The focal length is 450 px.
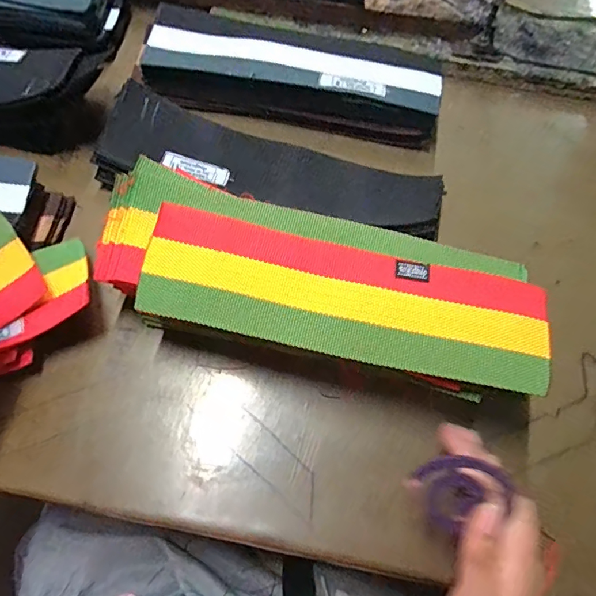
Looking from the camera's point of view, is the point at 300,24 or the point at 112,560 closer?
the point at 112,560

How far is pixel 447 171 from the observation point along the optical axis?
0.451 meters

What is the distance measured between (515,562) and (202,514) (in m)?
0.206

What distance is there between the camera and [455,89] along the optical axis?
488 millimetres

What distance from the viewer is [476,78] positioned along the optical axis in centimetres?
49.8

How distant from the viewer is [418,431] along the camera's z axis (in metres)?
0.353

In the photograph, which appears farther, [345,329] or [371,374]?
[371,374]

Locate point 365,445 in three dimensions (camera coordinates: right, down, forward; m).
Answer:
(0.053, 0.114, 0.346)

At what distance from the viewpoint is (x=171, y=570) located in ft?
1.371

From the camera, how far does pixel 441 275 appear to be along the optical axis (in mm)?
316

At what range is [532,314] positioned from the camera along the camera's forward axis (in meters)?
0.306

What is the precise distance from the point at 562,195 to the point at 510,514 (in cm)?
32.6

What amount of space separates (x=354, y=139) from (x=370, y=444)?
29.4 cm

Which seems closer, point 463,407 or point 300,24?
point 463,407

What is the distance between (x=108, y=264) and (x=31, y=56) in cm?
24.1

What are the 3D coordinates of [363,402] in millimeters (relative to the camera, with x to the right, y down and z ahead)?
(52, 85, 361)

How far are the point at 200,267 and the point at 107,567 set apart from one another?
0.317 meters

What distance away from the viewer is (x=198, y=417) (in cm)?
34.7

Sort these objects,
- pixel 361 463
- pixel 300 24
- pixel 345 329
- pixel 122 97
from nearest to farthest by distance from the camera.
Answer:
1. pixel 345 329
2. pixel 361 463
3. pixel 122 97
4. pixel 300 24

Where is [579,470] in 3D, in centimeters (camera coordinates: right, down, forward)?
(21.8, 13.4, 34.6)

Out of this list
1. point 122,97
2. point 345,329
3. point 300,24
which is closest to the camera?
point 345,329

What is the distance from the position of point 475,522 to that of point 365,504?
0.297 ft

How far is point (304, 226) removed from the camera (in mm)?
328
